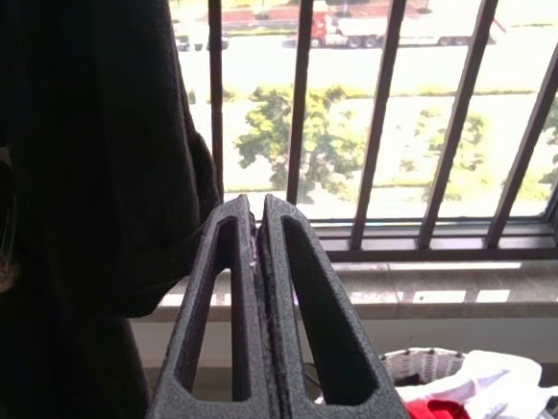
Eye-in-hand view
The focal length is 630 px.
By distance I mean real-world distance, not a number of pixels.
how far away is point (x=515, y=235) from point (x=197, y=75)
Roughly is fine.
=> 68 centimeters
For this photo, is point (x=515, y=235) or point (x=197, y=75) closer to the camera?
=> point (x=197, y=75)
Say whether point (x=415, y=155) is located less than 200 centimeters from the camera that shot this. Yes or no?
=> yes
How far is point (x=548, y=220) beyond point (x=270, y=93) as seen from the camera? Roughly is fine.
=> 27 centimeters
